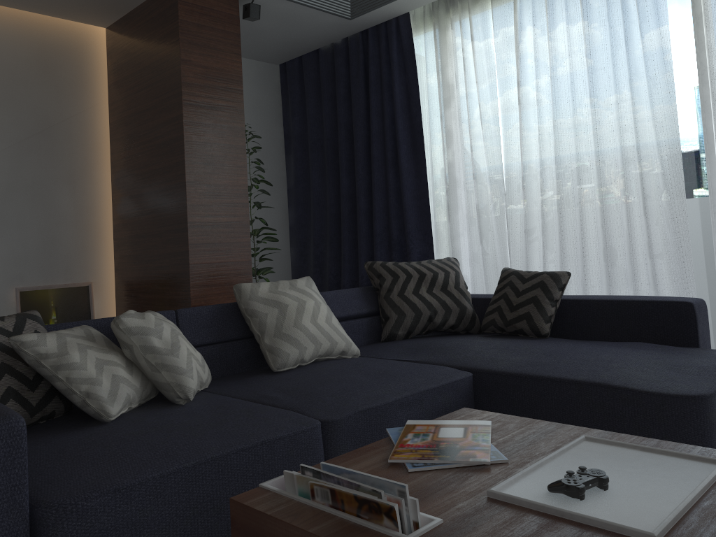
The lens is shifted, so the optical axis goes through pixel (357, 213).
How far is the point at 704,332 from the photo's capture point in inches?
109

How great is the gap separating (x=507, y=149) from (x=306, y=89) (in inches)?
80.5

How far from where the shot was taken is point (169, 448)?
1.65 meters

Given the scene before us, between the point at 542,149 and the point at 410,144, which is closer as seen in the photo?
the point at 542,149

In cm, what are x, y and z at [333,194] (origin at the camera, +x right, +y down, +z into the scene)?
(-20, -16, 520)

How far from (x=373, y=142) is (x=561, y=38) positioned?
1.60 meters

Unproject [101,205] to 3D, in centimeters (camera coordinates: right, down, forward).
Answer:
(-189, -6, 454)

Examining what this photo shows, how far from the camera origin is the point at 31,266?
4.17 m

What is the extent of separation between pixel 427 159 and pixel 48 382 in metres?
3.15

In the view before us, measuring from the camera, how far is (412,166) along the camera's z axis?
464 cm

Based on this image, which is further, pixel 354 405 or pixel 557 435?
pixel 354 405

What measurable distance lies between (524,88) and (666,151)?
0.97 meters

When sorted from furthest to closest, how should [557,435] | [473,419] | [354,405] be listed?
[354,405] > [473,419] > [557,435]

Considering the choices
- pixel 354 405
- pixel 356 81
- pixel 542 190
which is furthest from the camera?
pixel 356 81

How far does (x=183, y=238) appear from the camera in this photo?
3.77 m

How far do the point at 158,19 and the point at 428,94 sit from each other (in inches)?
76.3

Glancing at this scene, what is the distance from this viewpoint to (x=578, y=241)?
12.4ft

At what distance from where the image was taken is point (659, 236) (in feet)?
11.3

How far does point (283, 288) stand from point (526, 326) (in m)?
1.22

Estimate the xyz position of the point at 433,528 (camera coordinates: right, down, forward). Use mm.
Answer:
(126, 529, 1035)

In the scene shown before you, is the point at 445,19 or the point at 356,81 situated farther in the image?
the point at 356,81

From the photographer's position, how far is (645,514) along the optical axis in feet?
3.38

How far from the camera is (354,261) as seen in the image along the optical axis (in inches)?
200
